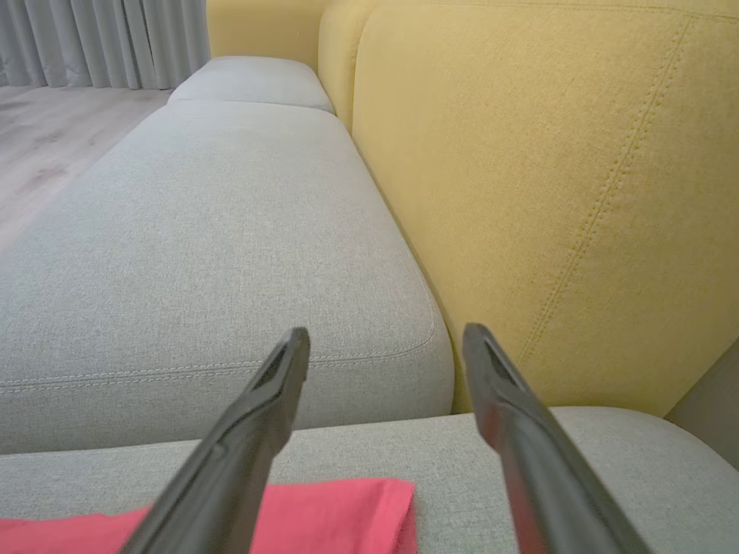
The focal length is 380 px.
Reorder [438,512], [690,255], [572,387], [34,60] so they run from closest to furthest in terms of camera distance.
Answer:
[438,512], [690,255], [572,387], [34,60]

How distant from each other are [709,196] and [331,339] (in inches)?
13.48

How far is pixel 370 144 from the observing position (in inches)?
38.55

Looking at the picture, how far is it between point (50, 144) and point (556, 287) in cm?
227.4

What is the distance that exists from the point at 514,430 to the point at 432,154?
543mm

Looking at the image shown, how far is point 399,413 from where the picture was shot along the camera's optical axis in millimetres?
408

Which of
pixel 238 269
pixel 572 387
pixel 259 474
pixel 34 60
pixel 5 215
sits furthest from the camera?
pixel 34 60

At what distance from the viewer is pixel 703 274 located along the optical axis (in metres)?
0.32

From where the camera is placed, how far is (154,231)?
1.599ft

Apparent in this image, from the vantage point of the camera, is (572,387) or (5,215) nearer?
(572,387)

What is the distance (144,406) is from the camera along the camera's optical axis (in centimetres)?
34.5

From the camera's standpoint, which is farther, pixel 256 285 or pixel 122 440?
pixel 256 285

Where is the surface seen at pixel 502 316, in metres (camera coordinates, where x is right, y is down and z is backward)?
(0.139, 0.042, -0.393)

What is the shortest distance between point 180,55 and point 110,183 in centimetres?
282.5

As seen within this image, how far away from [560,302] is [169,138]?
81.8cm

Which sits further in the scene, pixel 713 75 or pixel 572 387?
pixel 572 387

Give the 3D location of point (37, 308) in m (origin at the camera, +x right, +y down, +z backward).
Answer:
(-0.327, 0.031, -0.373)

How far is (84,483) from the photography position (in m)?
0.24

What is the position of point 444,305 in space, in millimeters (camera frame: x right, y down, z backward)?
(101, 39, -505)

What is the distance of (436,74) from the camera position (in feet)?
1.86

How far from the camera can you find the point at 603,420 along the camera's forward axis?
0.32 m

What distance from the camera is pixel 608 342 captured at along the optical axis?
1.166 ft

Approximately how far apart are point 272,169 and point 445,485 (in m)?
0.61
